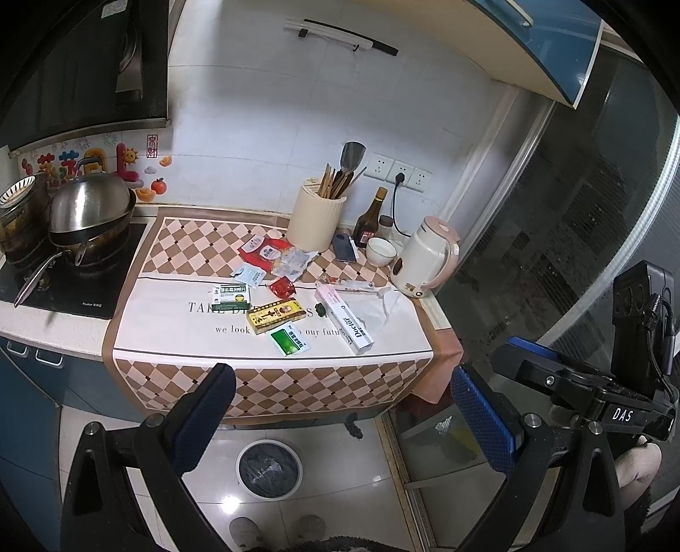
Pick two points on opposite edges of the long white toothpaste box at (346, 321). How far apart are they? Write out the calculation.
Actual size: about 22.1 cm
Edges: (319, 286), (368, 349)
Size in the image = sqrt((368 - 319)^2 + (349 - 286)^2) = 80 px
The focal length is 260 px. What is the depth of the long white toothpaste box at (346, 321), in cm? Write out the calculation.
Depth = focal length * actual size / size in the image = 260 * 22.1 / 80 = 71.8 cm
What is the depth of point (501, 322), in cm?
80.8
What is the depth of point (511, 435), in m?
0.062
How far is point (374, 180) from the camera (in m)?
0.903
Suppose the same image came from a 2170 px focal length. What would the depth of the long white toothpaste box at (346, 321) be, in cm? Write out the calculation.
Depth = focal length * actual size / size in the image = 2170 * 22.1 / 80 = 599.5 cm
